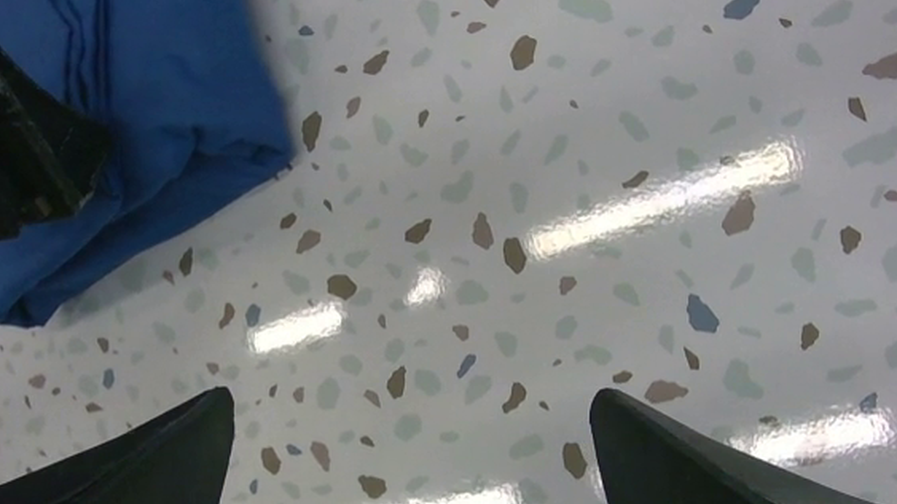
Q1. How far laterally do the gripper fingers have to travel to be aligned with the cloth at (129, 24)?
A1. Left by 16.8cm.

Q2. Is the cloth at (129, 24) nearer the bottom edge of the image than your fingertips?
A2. No.

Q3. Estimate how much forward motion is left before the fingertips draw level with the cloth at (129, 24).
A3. 28.9cm.

